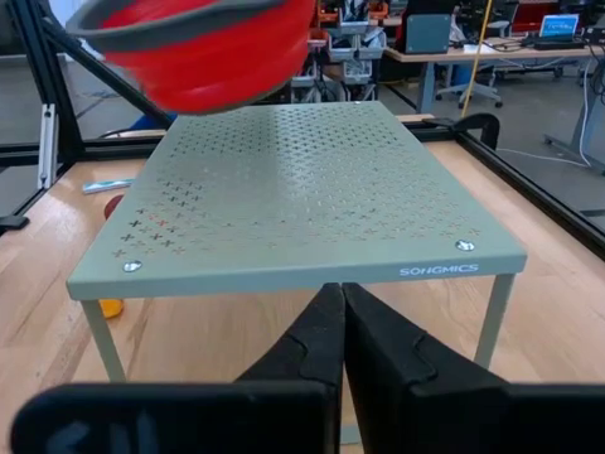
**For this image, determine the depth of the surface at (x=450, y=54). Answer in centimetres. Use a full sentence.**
The surface at (x=450, y=54) appears at a camera distance of 217.3 centimetres.

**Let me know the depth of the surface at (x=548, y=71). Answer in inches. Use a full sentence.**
The distance between the lens and the surface at (x=548, y=71) is 197.2 inches.

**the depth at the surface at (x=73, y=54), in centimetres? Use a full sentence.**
Seen from the camera, the surface at (x=73, y=54) lies at a depth of 65.8 centimetres.

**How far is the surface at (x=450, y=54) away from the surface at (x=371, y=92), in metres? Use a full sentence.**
The segment joining the surface at (x=450, y=54) and the surface at (x=371, y=92) has a length of 0.454 metres.

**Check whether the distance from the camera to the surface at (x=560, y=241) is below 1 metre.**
Yes.

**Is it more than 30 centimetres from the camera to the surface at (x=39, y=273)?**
Yes.

